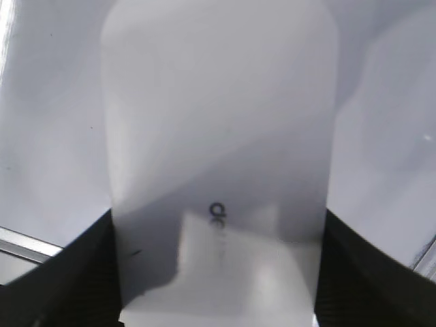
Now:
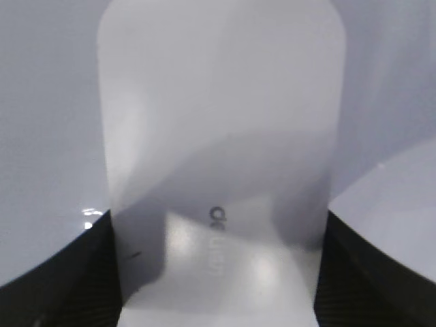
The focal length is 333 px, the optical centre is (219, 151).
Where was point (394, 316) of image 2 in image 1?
on the gripper
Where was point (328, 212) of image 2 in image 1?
on the gripper
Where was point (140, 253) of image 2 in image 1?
moved
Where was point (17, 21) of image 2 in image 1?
out of view
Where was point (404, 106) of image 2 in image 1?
out of view
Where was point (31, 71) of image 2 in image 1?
out of view
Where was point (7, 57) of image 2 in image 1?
out of view
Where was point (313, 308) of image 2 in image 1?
moved
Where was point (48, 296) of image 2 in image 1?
on the gripper
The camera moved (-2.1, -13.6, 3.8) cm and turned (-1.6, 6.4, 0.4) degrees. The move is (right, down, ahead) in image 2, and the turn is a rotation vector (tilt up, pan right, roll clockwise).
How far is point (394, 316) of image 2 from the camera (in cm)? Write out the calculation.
Same point in image 1: it moves with the camera, so can't triangulate
Depth ~ 6.0 cm
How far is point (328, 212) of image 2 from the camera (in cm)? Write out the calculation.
Same point in image 1: it moves with the camera, so can't triangulate
Depth ~ 10.5 cm
